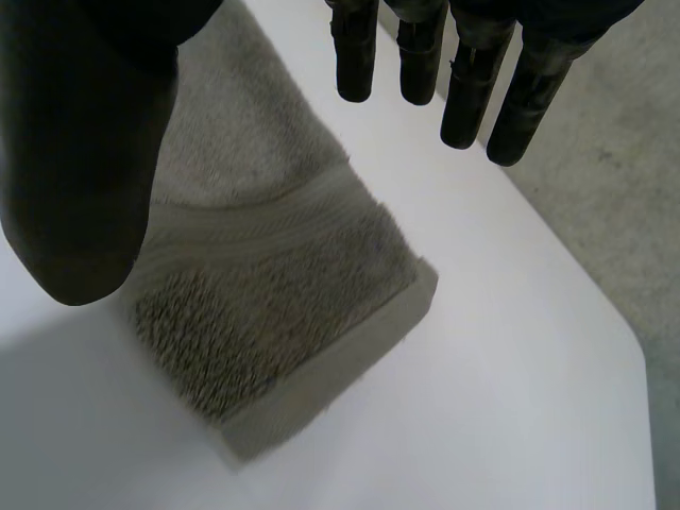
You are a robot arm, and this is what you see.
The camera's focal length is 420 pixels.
1. please estimate depth for the surface at (x=589, y=350)
~43.3 centimetres
2. Please tell me the depth of the surface at (x=215, y=489) as seen from the camera.
~15.5 centimetres
3. What's the camera depth reading for the surface at (x=26, y=374)?
~13.8 centimetres
4. Please give distance of the surface at (x=215, y=489) from the surface at (x=445, y=204).
~32.9 centimetres
5. Please determine how far apart the surface at (x=216, y=477) and the surface at (x=589, y=350) are.
~41.5 centimetres
6. What distance is the surface at (x=561, y=224) from the camera at?
~57.9 centimetres
